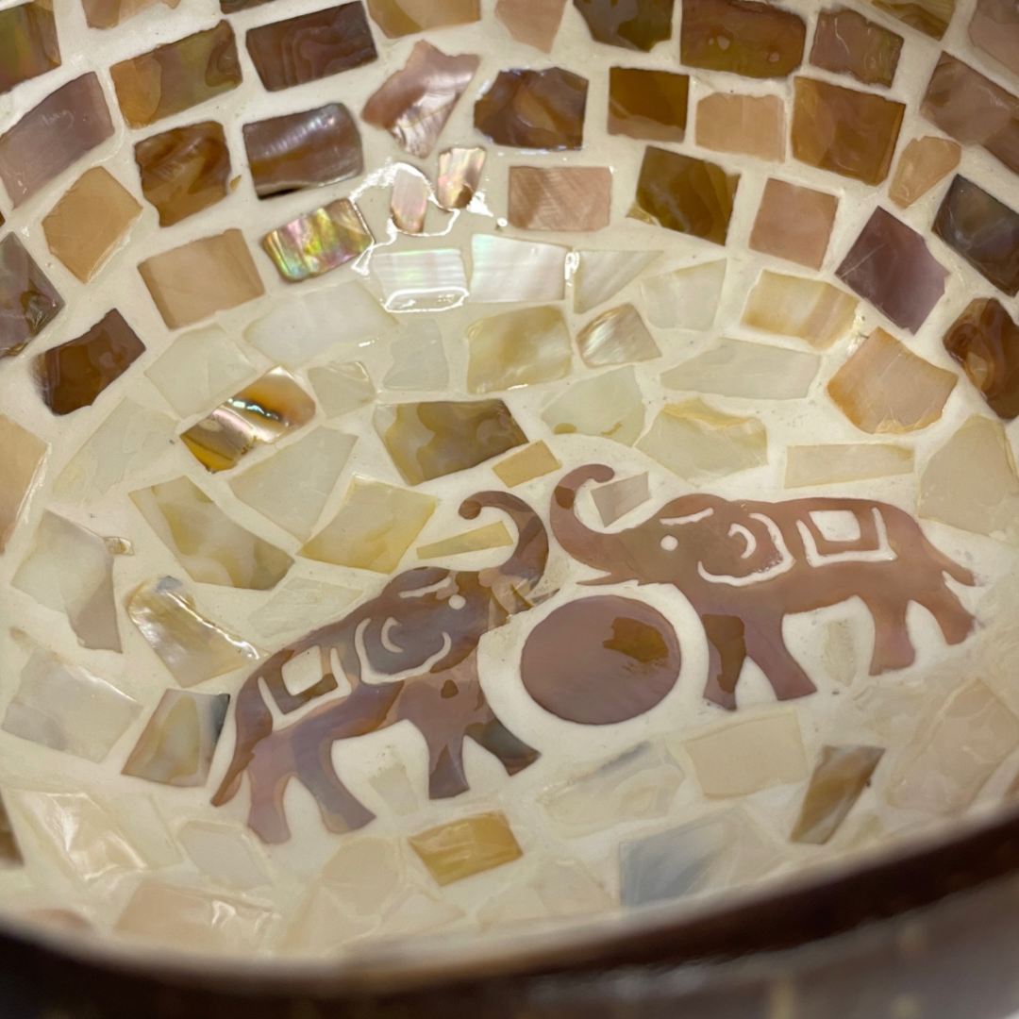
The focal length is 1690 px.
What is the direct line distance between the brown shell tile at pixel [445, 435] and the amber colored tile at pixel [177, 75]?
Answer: 2.1 inches.
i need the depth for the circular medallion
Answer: 7.7 inches.
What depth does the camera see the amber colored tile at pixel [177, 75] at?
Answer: 8.0 inches.
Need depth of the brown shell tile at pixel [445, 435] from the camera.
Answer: 8.3 inches.
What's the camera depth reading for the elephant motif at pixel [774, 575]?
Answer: 8.0 inches.
